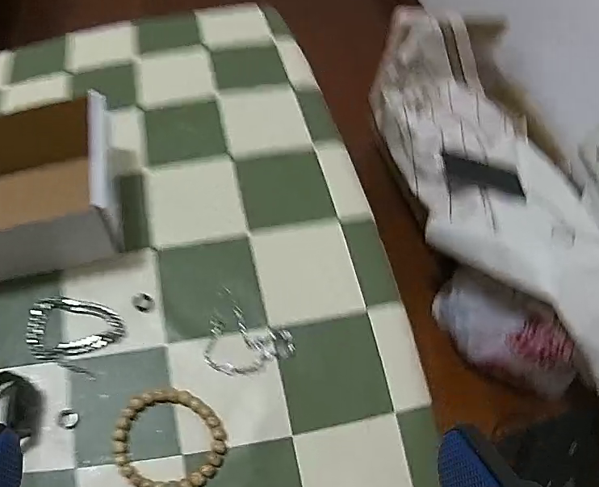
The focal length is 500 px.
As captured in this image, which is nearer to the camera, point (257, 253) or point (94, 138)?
point (94, 138)

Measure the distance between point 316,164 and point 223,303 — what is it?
155 millimetres

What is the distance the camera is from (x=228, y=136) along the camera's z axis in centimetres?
44.7

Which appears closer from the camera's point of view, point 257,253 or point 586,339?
point 257,253

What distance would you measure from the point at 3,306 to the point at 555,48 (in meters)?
0.954

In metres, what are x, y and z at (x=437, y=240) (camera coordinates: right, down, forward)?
(0.210, -0.007, 0.737)

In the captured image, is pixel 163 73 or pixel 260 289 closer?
pixel 260 289

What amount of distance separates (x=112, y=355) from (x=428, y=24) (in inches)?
29.04

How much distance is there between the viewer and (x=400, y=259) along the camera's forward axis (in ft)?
3.056

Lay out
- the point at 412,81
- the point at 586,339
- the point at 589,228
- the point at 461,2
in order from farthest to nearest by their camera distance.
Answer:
the point at 461,2
the point at 412,81
the point at 589,228
the point at 586,339

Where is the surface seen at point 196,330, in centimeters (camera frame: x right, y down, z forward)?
(-7.4, 6.3, 35.3)

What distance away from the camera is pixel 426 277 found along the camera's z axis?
0.919 m

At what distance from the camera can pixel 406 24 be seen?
785 mm

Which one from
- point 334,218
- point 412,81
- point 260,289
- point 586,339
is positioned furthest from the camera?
point 412,81

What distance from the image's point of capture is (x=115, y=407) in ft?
1.041

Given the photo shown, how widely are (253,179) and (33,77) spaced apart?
28.4cm

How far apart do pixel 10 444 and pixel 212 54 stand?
0.485 m

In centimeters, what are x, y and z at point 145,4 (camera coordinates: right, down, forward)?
(-41.4, -69.2, 125.8)

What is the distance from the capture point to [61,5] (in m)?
1.247

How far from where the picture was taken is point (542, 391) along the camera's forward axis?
0.773 metres

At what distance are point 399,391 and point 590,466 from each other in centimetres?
68.1

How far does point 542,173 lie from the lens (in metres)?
0.802

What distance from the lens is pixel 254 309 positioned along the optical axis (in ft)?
1.203
